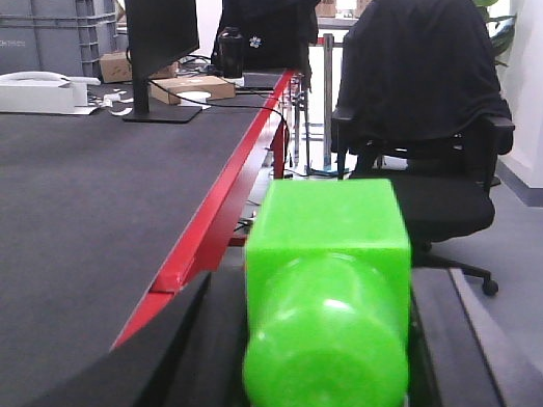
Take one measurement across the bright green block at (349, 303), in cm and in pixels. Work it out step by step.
Physical span ~ 2.9 cm
Edge pixels: (246, 302), (410, 305)
Span in pixels = sqrt((410 - 246)**2 + (305 - 302)**2) = 164 px
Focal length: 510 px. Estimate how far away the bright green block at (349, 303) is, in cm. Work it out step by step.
Depth = focal length * physical span / span in pixels = 510 * 2.9 / 164 = 9.0 cm
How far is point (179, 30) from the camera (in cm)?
144.7
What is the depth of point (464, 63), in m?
1.918
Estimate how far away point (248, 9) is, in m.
2.052
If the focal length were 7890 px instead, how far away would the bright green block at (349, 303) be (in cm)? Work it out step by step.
Depth = focal length * physical span / span in pixels = 7890 * 2.9 / 164 = 139.5 cm
